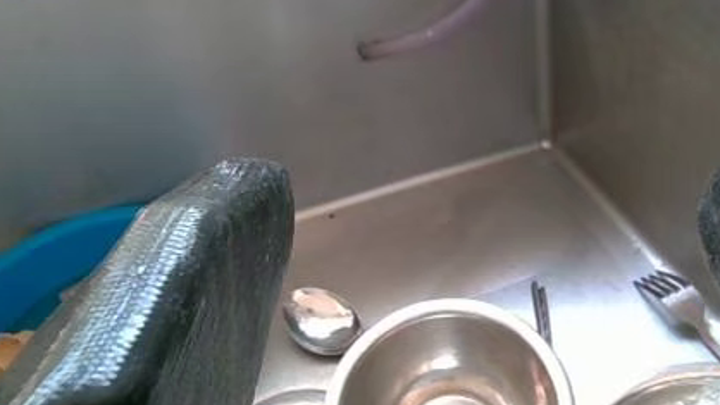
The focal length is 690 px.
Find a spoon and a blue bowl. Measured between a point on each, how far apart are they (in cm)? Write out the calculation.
Spoon: pixel (322, 323), depth ~ 43.7 cm
Blue bowl: pixel (12, 292), depth ~ 43.0 cm
Offset in the image plane ~ 19.6 cm
Depth offset = 43.7 - 43.0 = 0.7 cm
Straight-line distance = sqrt(offset in the image plane**2 + depth offset**2) = sqrt(19.6**2 + 0.7**2) = 19.6 cm
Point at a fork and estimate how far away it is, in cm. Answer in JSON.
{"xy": [676, 300], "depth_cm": 42.3}
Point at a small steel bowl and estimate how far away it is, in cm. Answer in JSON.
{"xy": [450, 404], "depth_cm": 39.2}
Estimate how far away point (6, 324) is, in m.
0.423
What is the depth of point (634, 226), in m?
0.480
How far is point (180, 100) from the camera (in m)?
0.464
